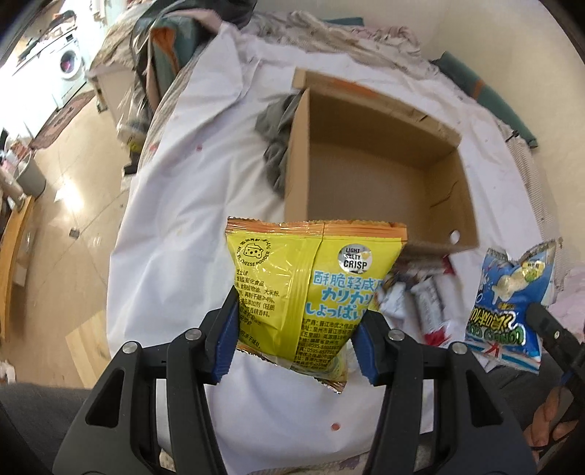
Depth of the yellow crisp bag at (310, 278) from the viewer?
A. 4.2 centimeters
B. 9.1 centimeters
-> B
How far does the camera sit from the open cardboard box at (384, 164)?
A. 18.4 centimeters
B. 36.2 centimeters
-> B
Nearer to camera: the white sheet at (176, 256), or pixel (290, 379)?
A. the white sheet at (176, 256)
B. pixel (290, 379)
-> B
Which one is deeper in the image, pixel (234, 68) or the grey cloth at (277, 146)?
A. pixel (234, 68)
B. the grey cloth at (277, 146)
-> A
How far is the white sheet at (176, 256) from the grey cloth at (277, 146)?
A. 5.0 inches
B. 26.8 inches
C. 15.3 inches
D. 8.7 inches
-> D
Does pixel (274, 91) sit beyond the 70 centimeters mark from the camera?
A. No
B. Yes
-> A
